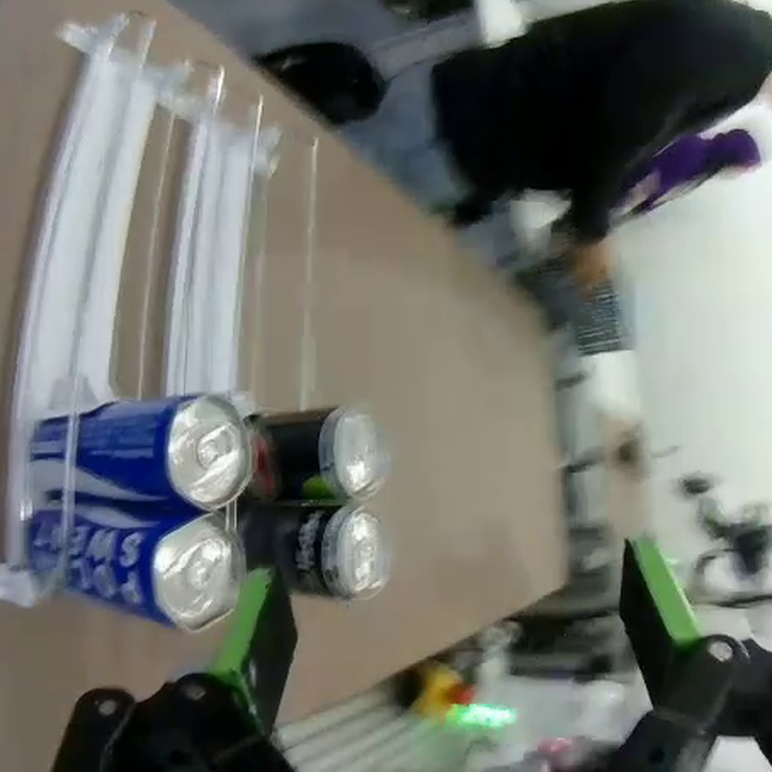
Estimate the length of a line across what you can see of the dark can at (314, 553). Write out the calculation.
Actual size ≈ 5.1 cm
Opposite edges: (313, 594), (316, 506)
Apparent size = √((316 − 313)² + (594 − 506)²) = 88 px
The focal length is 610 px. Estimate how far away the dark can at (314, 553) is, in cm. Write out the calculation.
Distance from the camera = focal length × actual size ÷ apparent size = 610 × 5.1 ÷ 88 = 35.4 cm
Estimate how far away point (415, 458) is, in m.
0.723
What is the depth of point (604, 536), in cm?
273.1
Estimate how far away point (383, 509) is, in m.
0.641
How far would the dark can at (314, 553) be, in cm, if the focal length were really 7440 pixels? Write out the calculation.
Distance from the camera = focal length × actual size ÷ apparent size = 7440 × 5.1 ÷ 88 = 431.2 cm
